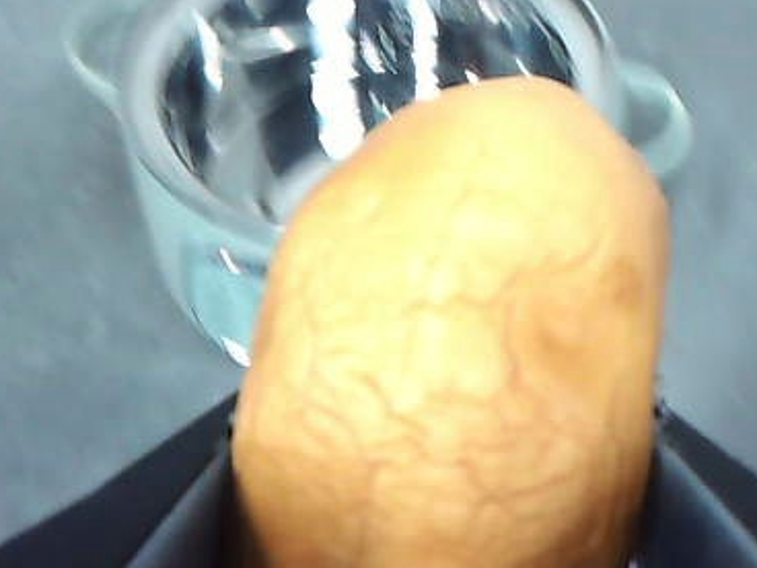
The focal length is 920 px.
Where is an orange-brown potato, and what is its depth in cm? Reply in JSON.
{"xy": [445, 412], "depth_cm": 8.8}
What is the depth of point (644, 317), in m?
0.104
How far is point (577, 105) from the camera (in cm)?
11.6
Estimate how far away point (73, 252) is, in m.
0.537
